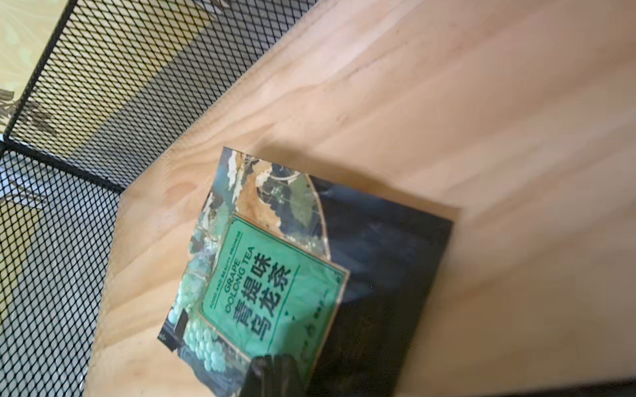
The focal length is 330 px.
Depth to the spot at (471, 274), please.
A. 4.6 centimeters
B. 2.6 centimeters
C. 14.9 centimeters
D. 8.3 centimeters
D.
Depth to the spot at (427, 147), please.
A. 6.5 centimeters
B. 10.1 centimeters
B.
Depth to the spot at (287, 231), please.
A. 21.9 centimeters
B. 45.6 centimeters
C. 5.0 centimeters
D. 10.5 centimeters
D.
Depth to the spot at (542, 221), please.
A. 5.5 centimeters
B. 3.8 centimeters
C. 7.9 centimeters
C.
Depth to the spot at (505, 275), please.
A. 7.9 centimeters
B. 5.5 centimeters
A.
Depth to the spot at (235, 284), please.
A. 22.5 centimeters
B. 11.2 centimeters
B.
